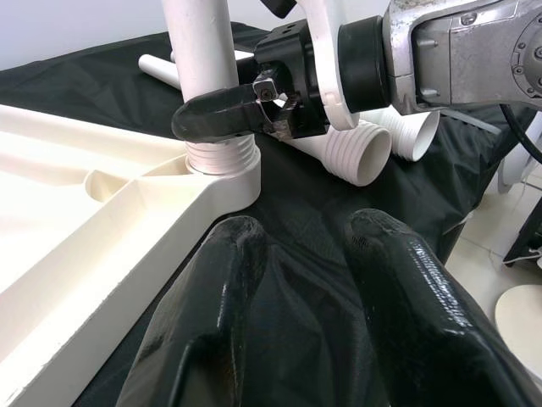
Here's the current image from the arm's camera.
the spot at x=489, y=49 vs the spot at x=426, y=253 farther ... The spot at x=489, y=49.
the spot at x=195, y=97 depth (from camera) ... 0.206 m.
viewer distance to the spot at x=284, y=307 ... 0.196 m.
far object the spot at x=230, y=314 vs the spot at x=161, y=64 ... The spot at x=161, y=64.
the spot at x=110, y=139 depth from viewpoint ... 0.256 m.
